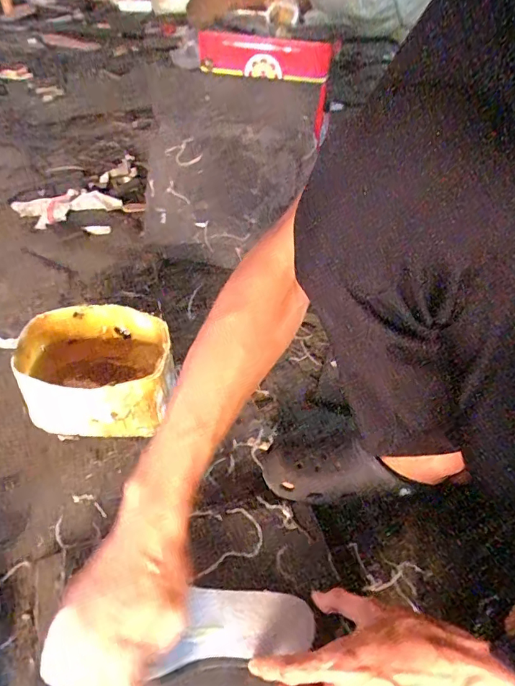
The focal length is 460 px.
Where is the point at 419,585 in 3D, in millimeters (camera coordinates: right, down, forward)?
(174, 261, 497)

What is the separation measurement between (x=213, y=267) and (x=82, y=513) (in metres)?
0.48

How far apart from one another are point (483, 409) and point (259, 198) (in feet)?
1.79

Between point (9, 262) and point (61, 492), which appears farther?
point (9, 262)

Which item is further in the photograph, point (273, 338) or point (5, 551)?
point (5, 551)

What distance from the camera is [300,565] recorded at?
0.52m

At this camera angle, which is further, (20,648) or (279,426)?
(279,426)

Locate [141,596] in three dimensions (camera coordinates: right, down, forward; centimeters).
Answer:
(-8.5, 18.7, 34.0)

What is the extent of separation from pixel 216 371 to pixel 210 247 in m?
0.54

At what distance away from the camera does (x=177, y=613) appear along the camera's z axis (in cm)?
35.1

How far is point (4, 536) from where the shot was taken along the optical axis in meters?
0.52

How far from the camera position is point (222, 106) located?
0.81 meters

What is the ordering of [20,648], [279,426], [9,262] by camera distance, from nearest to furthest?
[20,648] < [279,426] < [9,262]

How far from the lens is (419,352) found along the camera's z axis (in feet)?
2.27

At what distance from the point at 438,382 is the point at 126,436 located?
438 mm

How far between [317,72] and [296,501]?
756mm

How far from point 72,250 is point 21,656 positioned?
0.66 m

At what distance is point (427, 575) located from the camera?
0.50 meters

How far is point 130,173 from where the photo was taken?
115.9 cm

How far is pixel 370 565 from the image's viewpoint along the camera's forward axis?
1.683 ft

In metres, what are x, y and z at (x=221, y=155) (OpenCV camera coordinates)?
(-0.064, -0.335, 0.829)

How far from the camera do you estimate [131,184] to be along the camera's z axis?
1.12 metres

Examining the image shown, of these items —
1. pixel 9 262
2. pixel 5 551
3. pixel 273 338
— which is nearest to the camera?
pixel 273 338
